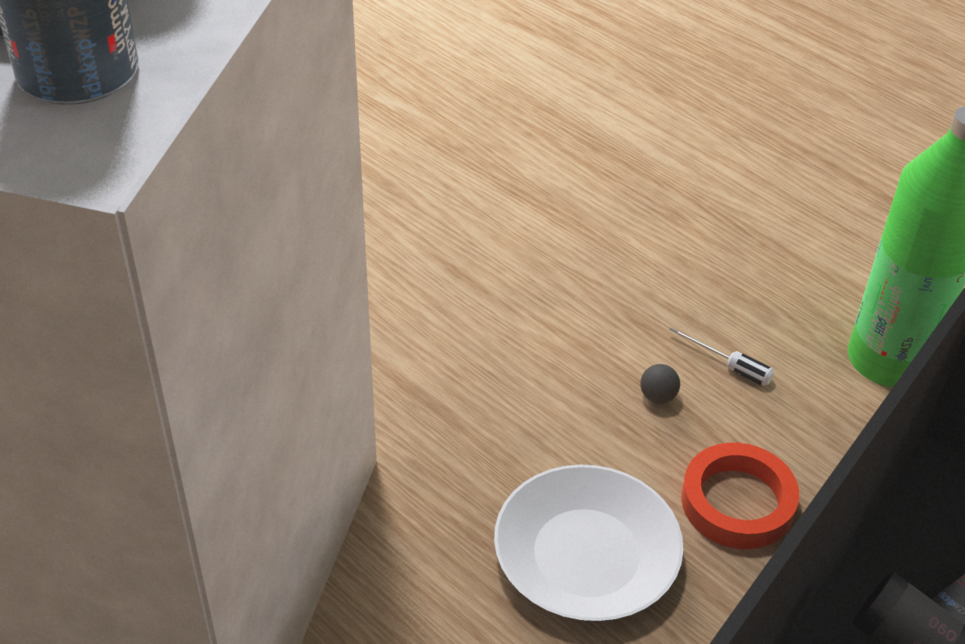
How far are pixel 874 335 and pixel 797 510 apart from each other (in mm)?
207

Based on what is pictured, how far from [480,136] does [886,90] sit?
1.750 ft

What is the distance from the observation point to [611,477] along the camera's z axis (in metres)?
1.292

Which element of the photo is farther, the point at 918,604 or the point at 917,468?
the point at 917,468

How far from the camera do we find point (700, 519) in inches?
49.76

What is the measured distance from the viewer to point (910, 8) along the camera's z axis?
1.905 metres

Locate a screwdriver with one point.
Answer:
(741, 363)

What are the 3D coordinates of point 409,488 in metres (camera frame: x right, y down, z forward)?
(-0.069, 0.158, 1.304)

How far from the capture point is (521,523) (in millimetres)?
1262

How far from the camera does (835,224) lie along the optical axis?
1584 millimetres

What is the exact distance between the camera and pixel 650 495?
1.276m

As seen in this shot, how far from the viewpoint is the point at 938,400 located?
1.322m

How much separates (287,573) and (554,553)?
269mm

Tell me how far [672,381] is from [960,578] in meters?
0.325

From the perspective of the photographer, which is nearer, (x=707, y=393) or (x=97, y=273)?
(x=97, y=273)

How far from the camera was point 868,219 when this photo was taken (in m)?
1.590

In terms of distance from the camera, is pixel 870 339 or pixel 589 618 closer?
pixel 589 618

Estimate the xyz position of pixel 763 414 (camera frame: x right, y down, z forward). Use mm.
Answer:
(282, 93, 1379)
